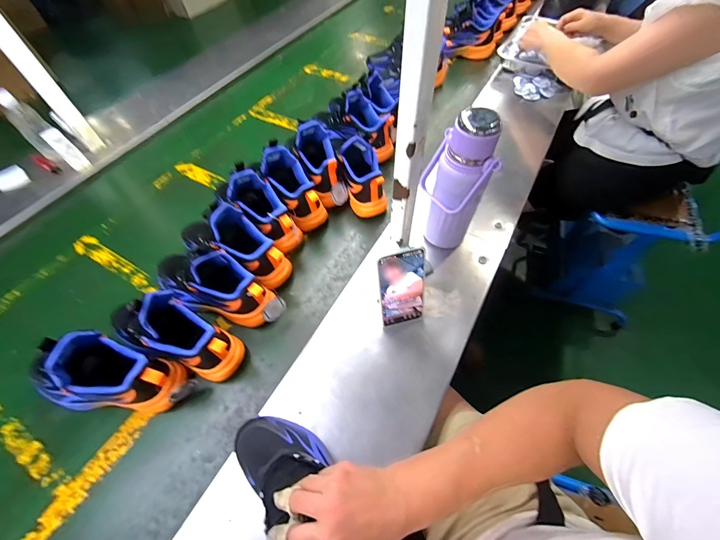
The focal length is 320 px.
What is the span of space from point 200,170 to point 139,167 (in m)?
0.25

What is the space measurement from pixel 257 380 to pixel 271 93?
91.7cm

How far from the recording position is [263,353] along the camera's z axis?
576 millimetres

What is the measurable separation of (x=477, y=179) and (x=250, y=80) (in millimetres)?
968

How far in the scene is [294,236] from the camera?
685 millimetres

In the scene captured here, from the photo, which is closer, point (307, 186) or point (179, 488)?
point (179, 488)

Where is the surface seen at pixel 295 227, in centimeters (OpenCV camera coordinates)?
(-13.9, -9.0, 67.7)

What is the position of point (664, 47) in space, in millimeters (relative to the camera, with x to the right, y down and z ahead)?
(653, -476, 680)

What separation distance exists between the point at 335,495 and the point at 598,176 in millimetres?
1032

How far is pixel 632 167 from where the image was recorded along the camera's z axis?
834 mm

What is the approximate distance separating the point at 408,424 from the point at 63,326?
0.66m

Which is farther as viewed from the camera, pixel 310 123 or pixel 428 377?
pixel 310 123

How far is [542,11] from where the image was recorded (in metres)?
1.20

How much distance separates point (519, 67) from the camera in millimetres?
1007

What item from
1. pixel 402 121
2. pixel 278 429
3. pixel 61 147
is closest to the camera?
pixel 402 121

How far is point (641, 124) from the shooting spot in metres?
0.77

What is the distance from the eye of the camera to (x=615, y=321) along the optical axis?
1282 mm

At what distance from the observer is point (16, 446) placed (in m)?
0.49

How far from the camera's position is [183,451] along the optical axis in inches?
19.13

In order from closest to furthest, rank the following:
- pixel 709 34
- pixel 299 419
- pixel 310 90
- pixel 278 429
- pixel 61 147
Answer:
pixel 278 429
pixel 299 419
pixel 709 34
pixel 61 147
pixel 310 90

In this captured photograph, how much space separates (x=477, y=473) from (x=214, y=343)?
37.5 cm

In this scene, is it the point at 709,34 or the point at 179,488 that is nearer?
the point at 179,488

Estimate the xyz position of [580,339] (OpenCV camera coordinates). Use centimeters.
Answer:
(84.4, 26.6, 121.5)
